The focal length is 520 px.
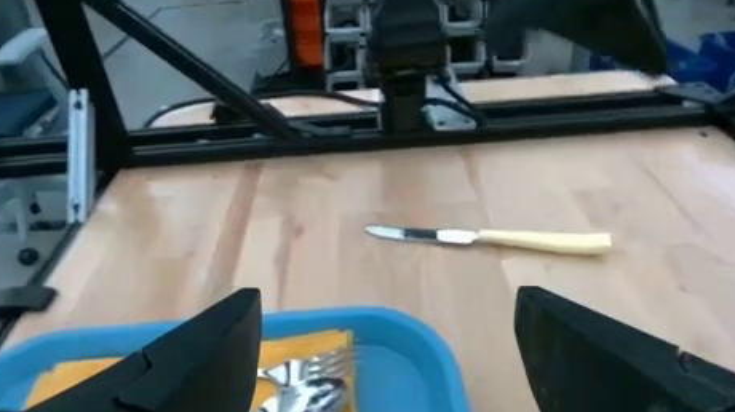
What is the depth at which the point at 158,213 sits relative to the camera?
1.786 ft

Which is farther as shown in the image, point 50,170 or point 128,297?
point 50,170

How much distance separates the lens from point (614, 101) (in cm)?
65.4

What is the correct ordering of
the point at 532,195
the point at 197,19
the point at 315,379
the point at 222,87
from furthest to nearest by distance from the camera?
the point at 197,19
the point at 222,87
the point at 532,195
the point at 315,379

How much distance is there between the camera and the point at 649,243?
46.2 centimetres

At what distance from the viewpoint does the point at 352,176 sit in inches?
22.86

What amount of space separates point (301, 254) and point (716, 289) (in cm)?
33.8

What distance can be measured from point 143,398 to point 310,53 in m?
2.53

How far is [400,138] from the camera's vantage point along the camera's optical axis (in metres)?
0.62

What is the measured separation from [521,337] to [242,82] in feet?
9.09

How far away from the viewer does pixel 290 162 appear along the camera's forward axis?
616 mm

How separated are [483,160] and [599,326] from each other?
519 mm

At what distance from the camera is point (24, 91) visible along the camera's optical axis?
1849mm

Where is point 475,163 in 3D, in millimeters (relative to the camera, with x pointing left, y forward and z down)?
(-119, 587, -47)

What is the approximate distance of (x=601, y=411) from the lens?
7.9 centimetres

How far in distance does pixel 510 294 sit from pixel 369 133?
28.2cm

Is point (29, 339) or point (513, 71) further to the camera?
point (513, 71)

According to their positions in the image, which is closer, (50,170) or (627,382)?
(627,382)

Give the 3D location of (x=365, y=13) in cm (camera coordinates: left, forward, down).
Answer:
(1.3, 210.0, -77.5)

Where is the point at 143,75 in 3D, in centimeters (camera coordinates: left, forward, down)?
(133.1, 299.4, -77.1)

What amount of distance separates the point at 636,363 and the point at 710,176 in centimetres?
56.3

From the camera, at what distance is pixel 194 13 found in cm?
390.7

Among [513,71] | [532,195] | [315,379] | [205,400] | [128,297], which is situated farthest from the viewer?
[513,71]
